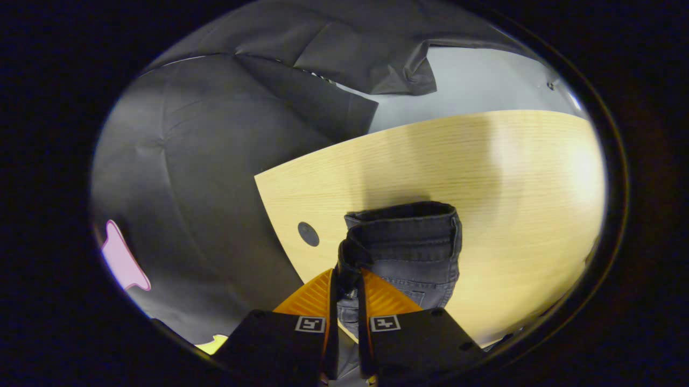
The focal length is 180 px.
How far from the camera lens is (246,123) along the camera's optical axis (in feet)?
1.069

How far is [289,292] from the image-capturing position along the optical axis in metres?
0.381

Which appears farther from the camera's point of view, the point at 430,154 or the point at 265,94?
the point at 265,94

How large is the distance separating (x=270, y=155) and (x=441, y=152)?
0.376 m

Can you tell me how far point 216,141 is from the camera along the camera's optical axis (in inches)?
10.97

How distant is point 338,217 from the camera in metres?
0.242

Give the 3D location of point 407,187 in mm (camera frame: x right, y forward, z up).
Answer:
(63, 169, 12)

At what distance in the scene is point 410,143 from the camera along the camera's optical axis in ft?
0.490

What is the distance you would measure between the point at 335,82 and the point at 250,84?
0.377 meters

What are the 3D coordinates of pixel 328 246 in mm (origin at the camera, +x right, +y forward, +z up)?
(-29, 283, -94)

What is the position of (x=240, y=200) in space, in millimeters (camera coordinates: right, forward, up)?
(-232, 332, -6)

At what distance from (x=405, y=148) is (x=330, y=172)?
0.338 feet

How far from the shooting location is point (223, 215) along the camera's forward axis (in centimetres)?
29.7

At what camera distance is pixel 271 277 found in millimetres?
355

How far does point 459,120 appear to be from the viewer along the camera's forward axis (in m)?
0.114

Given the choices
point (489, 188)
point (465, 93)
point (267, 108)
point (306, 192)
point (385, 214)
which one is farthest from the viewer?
point (465, 93)

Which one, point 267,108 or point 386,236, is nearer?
point 386,236

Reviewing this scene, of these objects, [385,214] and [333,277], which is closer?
[333,277]

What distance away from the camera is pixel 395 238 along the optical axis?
0.158m

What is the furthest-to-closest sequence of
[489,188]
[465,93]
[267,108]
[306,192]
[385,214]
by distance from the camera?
[465,93]
[267,108]
[306,192]
[385,214]
[489,188]

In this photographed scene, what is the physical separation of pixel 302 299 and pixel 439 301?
0.164 meters

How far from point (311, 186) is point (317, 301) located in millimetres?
190

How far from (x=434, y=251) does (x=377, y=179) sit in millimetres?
104
